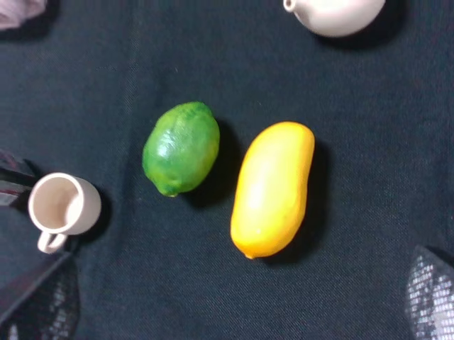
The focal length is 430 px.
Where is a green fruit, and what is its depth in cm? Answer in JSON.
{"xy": [181, 145], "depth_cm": 36.5}
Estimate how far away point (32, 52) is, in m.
0.473
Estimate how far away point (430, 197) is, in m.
0.375
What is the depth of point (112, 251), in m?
0.417
